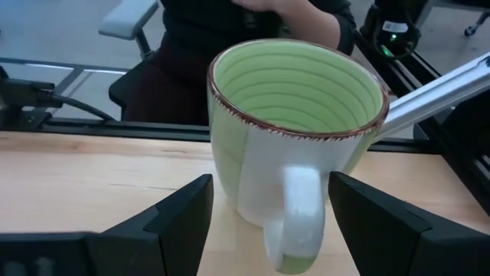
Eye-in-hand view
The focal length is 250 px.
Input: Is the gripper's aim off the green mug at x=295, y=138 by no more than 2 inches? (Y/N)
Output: Y
